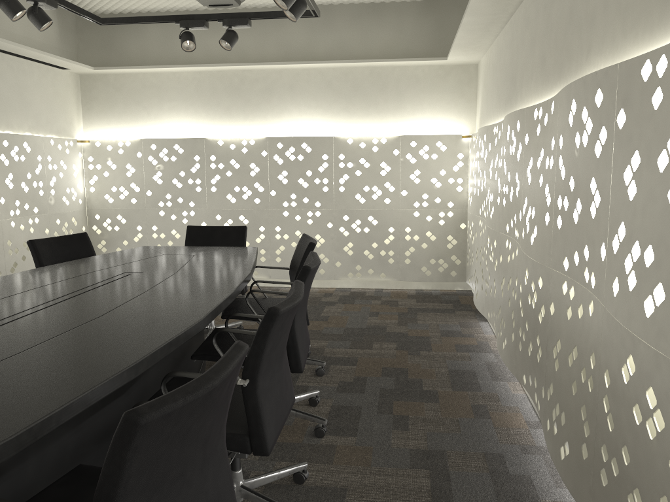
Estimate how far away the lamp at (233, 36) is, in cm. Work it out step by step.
Edges: (248, 18), (222, 48)
Real size ≈ 24.9 cm
Size in the image = √((248 − 222)² + (48 − 18)²) = 40 px
Focal length ≈ 580 px
Distance from the camera = focal length × real size ÷ size in the image = 580 × 24.9 ÷ 40 = 361.1 cm
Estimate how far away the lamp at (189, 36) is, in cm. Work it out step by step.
Edges: (191, 20), (191, 52)
Real size ≈ 20.4 cm
Size in the image = 52 − 20 = 32 px
Distance from the camera = focal length × real size ÷ size in the image = 580 × 20.4 ÷ 32 = 369.8 cm
